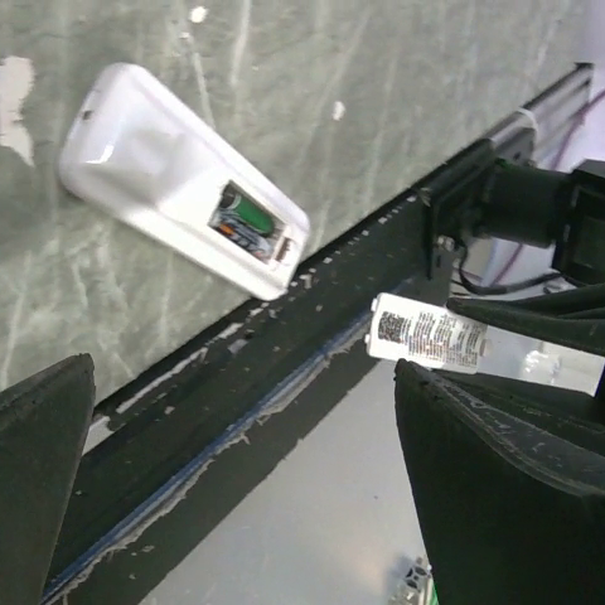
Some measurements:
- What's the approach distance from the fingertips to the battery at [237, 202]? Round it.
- The battery at [237, 202]: 10 cm.
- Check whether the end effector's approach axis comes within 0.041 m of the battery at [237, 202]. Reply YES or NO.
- YES
